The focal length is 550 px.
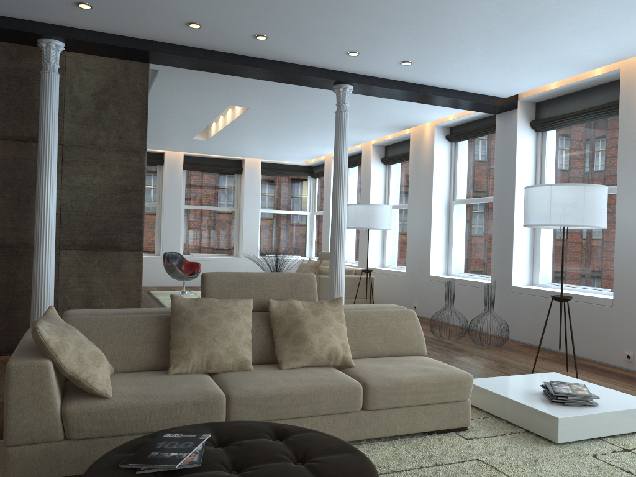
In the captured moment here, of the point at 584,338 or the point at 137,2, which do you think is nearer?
the point at 137,2

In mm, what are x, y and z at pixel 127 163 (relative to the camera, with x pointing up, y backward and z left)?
(756, -5516, 1913)

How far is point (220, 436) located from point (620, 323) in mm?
4667

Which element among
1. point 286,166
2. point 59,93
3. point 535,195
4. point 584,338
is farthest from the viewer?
point 286,166

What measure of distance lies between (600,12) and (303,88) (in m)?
3.39

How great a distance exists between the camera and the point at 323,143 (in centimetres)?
1049

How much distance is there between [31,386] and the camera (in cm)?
247

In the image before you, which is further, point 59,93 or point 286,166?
point 286,166

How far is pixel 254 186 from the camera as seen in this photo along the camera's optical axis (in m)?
13.0

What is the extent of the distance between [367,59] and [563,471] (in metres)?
4.09

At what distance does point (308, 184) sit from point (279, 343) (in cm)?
1074

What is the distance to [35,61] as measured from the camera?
5187mm

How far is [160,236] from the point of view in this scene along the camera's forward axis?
12529 millimetres

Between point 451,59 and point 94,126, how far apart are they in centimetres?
357

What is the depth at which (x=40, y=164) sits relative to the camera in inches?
195

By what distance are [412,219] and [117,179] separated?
5033mm

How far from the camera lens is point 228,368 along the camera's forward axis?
3.20 meters

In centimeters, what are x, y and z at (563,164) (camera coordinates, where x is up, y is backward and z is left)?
(90, -666, -296)

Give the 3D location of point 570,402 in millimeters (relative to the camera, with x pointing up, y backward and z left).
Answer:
(-1032, -3461, -1587)

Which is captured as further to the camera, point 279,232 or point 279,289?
point 279,232

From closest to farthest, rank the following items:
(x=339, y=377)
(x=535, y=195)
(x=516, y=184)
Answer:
(x=339, y=377), (x=535, y=195), (x=516, y=184)

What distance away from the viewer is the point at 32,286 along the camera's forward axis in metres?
4.98

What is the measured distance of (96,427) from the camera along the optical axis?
257cm
